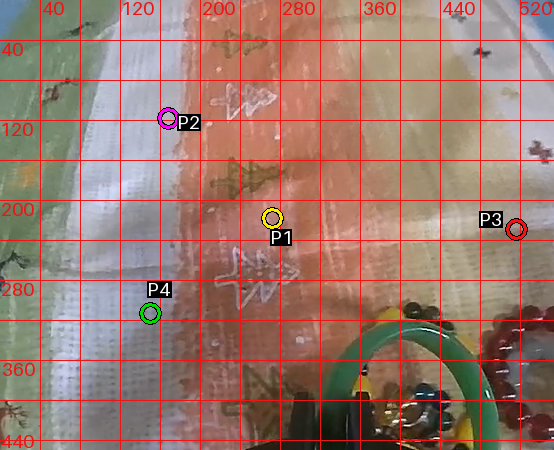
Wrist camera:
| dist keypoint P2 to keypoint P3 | 0.223 m |
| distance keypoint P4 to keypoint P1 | 0.081 m |
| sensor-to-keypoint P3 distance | 0.248 m |
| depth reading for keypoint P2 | 0.305 m |
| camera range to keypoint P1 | 0.258 m |
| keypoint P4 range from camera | 0.226 m |
